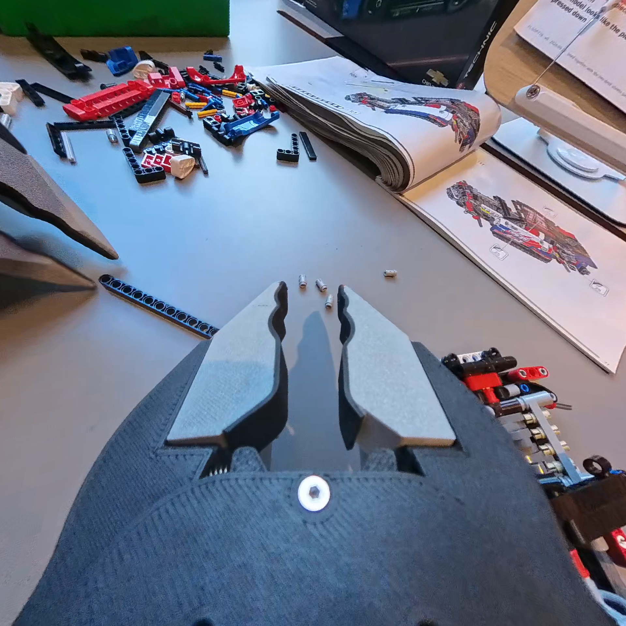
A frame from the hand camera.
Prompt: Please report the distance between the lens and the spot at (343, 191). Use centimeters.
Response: 26.8 centimeters

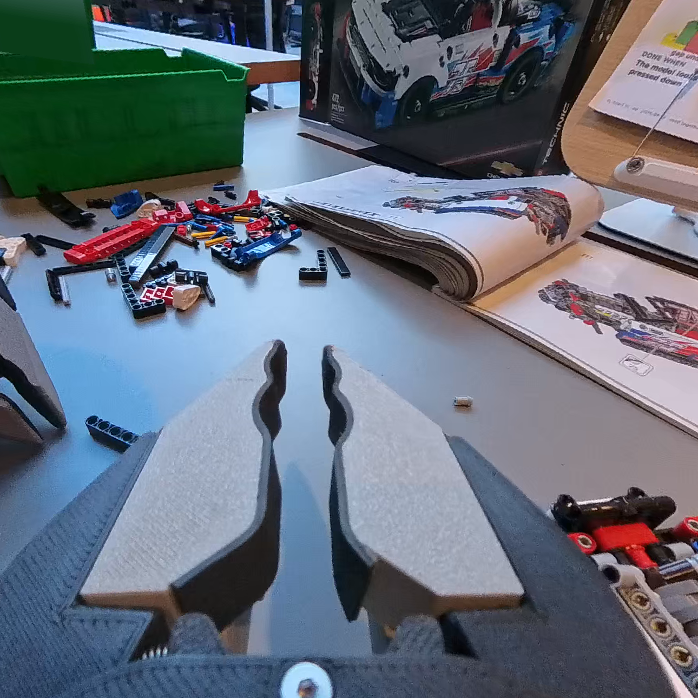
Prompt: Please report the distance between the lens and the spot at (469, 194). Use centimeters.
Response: 44.1 centimeters

